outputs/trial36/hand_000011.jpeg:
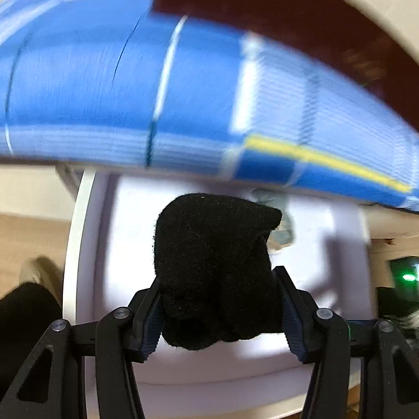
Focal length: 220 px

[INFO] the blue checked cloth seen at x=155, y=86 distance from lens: 9.7 centimetres.
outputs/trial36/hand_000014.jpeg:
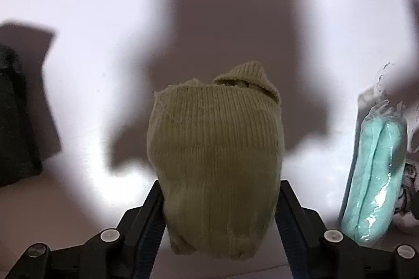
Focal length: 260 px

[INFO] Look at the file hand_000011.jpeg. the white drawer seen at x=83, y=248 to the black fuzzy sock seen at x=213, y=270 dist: 21.5 centimetres.
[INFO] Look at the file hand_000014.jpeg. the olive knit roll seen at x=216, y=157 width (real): 5.5 centimetres.
